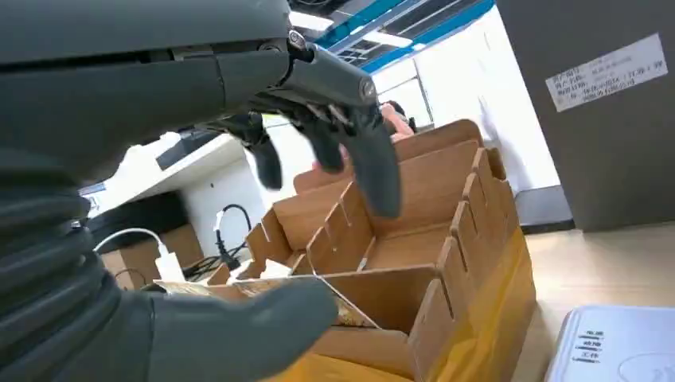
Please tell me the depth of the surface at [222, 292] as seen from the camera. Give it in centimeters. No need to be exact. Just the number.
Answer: 25
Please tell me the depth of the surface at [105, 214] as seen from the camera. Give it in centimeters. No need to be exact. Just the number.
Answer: 93
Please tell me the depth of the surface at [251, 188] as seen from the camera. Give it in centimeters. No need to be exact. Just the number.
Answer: 78
